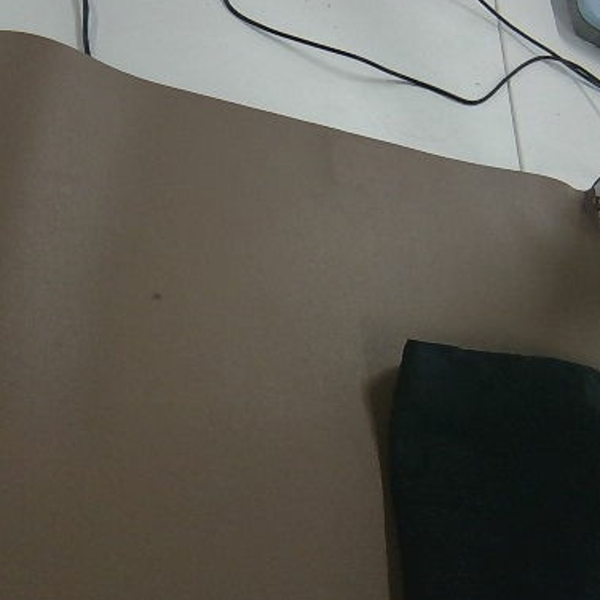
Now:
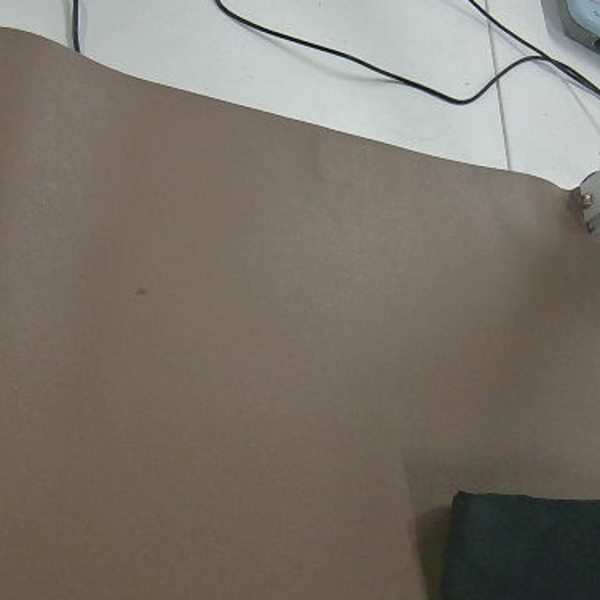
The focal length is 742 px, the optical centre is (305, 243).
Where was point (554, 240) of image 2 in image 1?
[569, 241]
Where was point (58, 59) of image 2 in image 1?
[70, 63]
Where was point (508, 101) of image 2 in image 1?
[519, 101]
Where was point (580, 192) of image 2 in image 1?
[594, 193]
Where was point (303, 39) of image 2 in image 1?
[313, 40]
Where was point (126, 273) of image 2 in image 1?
[141, 278]
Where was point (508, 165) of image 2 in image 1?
[520, 165]
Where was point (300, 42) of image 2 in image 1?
[310, 43]
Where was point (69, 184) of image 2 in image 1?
[83, 188]
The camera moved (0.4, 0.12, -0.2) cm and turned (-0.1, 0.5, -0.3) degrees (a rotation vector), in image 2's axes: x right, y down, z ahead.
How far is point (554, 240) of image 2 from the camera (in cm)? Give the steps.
In image 1: (569, 241)
Lens distortion: small
Without the rotation = (569, 241) rotated by (0.1, -0.5, 0.3) degrees = (562, 241)
Parallax in x = 562 - 554 = 8 px, too small to triangulate
Depth ≈ 42.4 cm
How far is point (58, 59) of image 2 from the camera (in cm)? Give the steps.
In image 1: (70, 63)
Lens distortion: small
Without the rotation = (70, 63) rotated by (0.1, -0.5, 0.3) degrees = (64, 60)
Parallax in x = 64 - 58 = 6 px, too small to triangulate
Depth ≈ 35.9 cm
